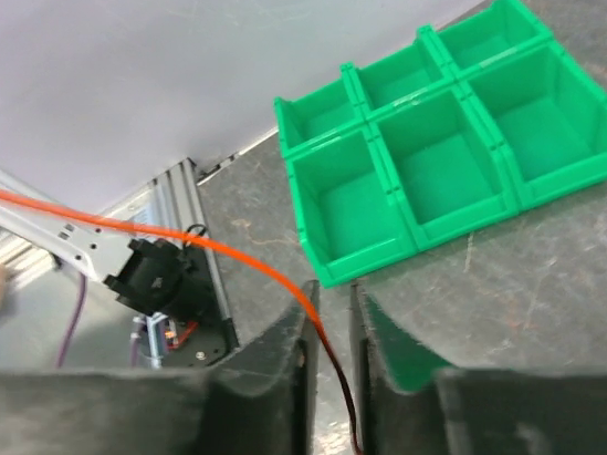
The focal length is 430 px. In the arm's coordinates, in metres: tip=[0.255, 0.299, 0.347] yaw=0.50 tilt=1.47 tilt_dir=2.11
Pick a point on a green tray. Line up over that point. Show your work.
Green tray: pixel (478, 124)
Where the gripper would land: (459, 435)
Gap right in the picture ≈ 0.080 m
Gap up in the picture ≈ 0.306 m
Picture right, in the arm's axes = (cos(yaw), sin(yaw)) = (cos(0.50), sin(0.50)) = (0.878, 0.479)
Picture up, in the arm's axes = (-sin(yaw), cos(yaw)) = (-0.479, 0.878)
Move = gap right × picture right + gap up × picture up = 0.080 × (0.878, 0.479) + 0.306 × (-0.479, 0.878) = (-0.076, 0.307) m
Target = tip + move = (0.255, 0.299) + (-0.076, 0.307) = (0.179, 0.606) m
Distance to move = √((-0.076)² + 0.307²) = 0.316 m
Lined up already (within 0.02 m)? 0.316 ≥ 0.02, so no
